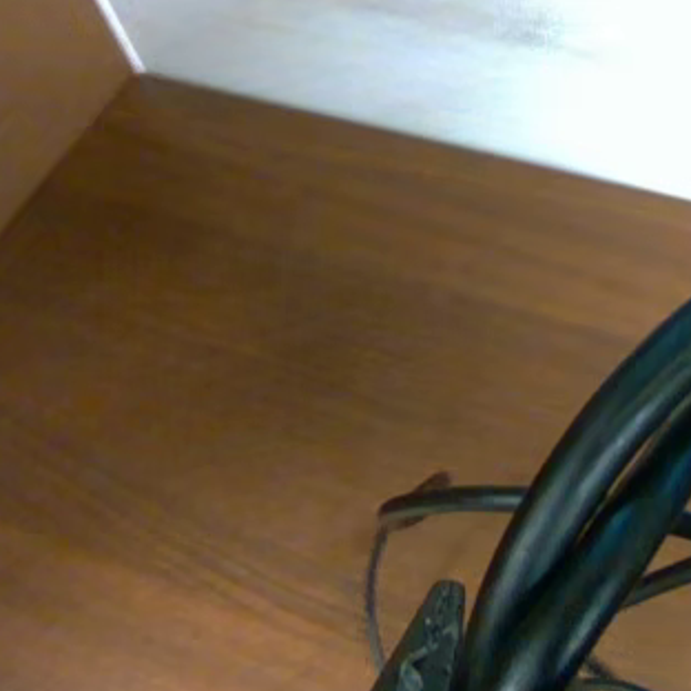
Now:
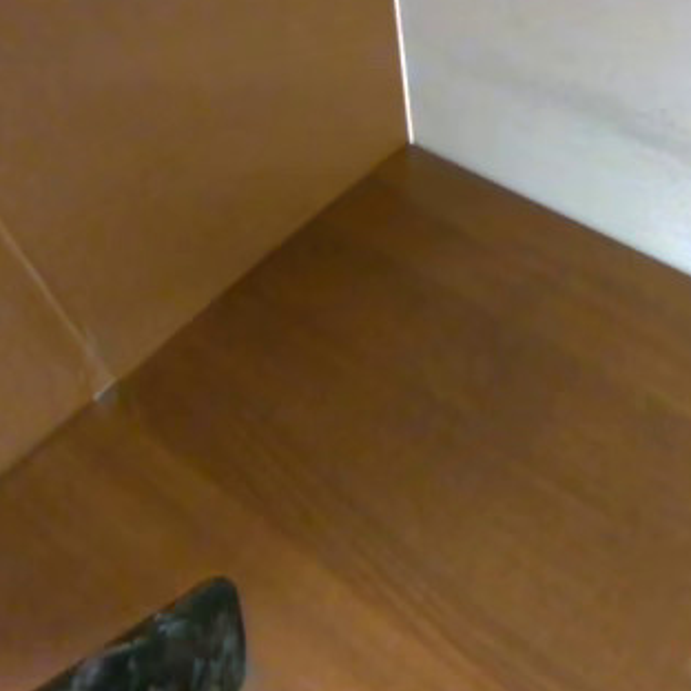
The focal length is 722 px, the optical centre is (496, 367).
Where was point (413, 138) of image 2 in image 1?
[142, 68]
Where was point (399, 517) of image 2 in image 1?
[202, 491]
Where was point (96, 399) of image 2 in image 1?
out of view
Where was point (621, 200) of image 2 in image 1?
[375, 83]
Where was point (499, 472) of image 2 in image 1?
[302, 414]
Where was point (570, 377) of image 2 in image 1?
[361, 291]
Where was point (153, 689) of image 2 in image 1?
on the gripper
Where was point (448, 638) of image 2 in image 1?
[279, 604]
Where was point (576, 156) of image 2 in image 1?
[312, 43]
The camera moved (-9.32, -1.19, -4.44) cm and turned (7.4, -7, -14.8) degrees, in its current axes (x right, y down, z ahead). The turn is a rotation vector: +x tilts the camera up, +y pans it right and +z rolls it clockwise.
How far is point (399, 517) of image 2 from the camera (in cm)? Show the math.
Same point in image 1: (202, 491)
Lens distortion: small
Corrected for the turn = (202, 491) rotated by (-7.4, 7, 14.8) degrees = (261, 513)
Disparity in x = 261 - 399 = -138 px
Pixels from centre = 261 - 496 = -235 px
Depth = (focal length × move right - pixels from centre × move ahead) / disparity = (722 × (-9.32) - (-235) × (-4.44)) / (-138) = (-6729.04 - 1043.4) / (-138) = -7772.44 / (-138) = 56.3 cm
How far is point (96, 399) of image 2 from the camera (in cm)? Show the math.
Same point in image 1: out of view, so can't triangulate
Estimated depth ≈ 61.4 cm
